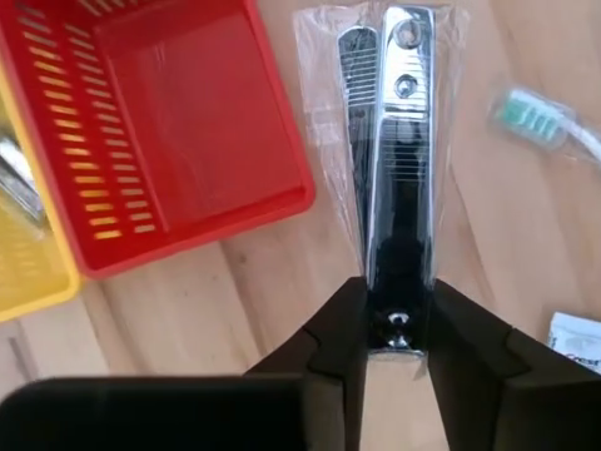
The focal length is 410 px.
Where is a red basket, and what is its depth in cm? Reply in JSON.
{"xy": [148, 99], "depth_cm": 22.9}
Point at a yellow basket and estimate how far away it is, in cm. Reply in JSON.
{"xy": [18, 276], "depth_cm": 23.8}
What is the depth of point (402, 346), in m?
0.095
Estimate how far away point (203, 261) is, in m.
0.234
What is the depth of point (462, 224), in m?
0.224
